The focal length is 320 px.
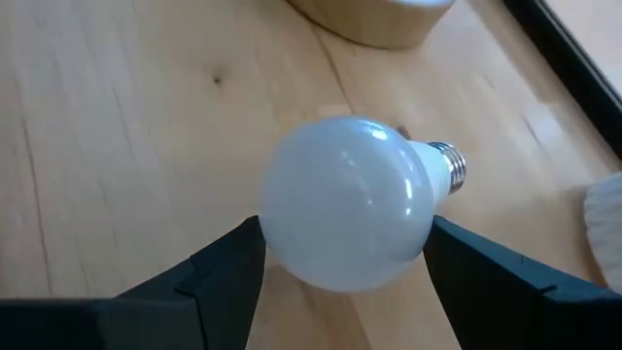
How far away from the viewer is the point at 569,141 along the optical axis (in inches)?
9.70

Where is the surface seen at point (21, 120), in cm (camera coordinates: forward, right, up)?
(11.5, -10.9, 2.1)

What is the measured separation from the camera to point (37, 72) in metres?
0.125

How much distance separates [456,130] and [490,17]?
0.537ft

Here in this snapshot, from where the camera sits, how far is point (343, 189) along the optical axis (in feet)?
0.282

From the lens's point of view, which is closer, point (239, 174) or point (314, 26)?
point (239, 174)

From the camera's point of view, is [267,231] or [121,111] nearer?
[267,231]

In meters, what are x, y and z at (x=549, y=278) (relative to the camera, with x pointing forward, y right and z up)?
(0.063, 0.047, -0.021)

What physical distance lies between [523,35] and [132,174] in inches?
13.66

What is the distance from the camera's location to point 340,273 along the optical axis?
8.8 cm

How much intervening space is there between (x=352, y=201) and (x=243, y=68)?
110mm

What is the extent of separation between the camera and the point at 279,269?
4.95 inches

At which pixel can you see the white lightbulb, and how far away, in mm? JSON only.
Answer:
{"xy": [346, 202], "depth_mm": 86}

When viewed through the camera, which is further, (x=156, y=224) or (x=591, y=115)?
(x=591, y=115)

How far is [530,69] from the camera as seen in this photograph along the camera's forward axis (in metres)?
0.275

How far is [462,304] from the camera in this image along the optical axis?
81 mm

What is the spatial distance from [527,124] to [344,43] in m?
0.152

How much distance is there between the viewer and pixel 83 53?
0.442 ft
